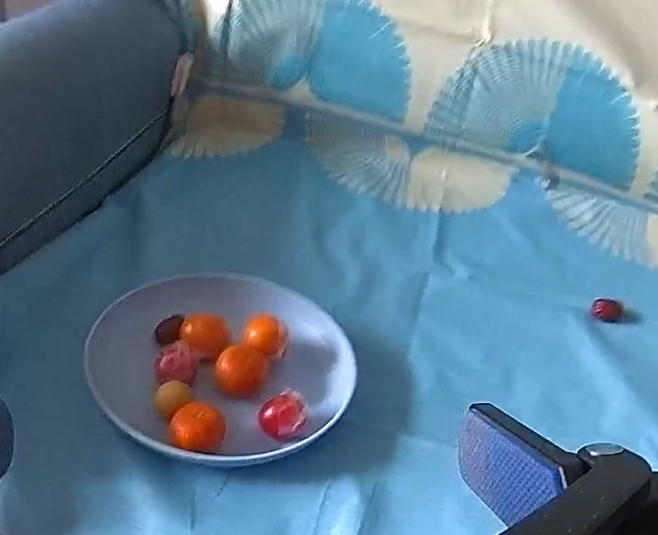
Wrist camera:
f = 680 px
Question: Need depth of the point at (473, 448) from the camera.
Answer: 0.13 m

Question: Find the distance between the point at (549, 519) and the camera.
Answer: 0.08 m

Question: Need depth of the point at (653, 264) from the camera.
Answer: 0.72 m

Question: the depth at the point at (487, 204)?
Answer: 0.78 m

Question: Give me the range from the camera to the point at (154, 82).
Answer: 0.77 m

